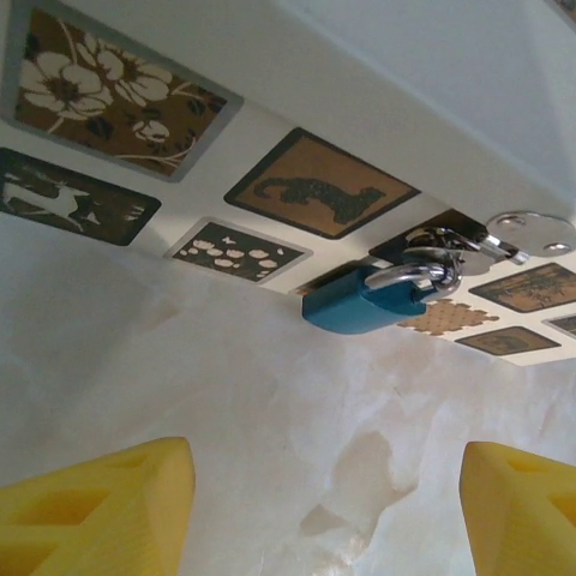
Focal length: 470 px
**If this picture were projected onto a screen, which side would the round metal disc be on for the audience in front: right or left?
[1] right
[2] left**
1

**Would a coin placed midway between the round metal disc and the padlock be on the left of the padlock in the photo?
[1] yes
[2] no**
2

